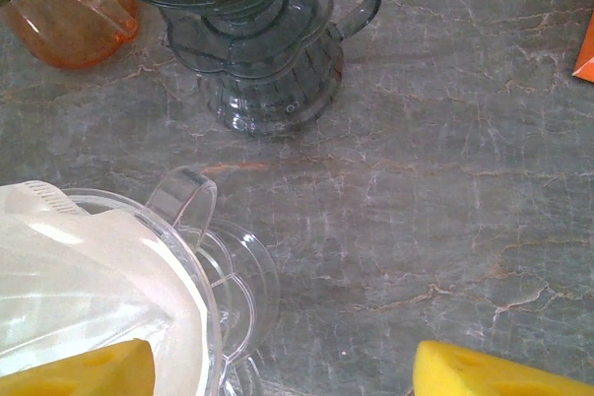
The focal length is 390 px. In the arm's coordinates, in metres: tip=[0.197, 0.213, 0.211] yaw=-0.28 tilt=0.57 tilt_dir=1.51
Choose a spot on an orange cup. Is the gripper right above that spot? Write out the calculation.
Orange cup: pixel (73, 22)
Where the gripper would land: (320, 287)
Offset right in the image ≈ -0.170 m
Offset up in the image ≈ 0.189 m
Image right, in the arm's axes = (cos(yaw), sin(yaw)) = (cos(-0.28), sin(-0.28)) = (0.961, -0.276)
Image up, in the arm's axes = (-sin(yaw), cos(yaw)) = (0.276, 0.961)
Move = offset right * image right + offset up * image up = -0.170 * (0.961, -0.276) + 0.189 * (0.276, 0.961) = (-0.111, 0.229) m
Target = tip + move = (0.197, 0.213) + (-0.111, 0.229) = (0.086, 0.442) m
Distance to move = sqrt((-0.111)^2 + 0.229^2) = 0.254 m
Lined up (within 0.02 m)? 0.254 >= 0.02, so no
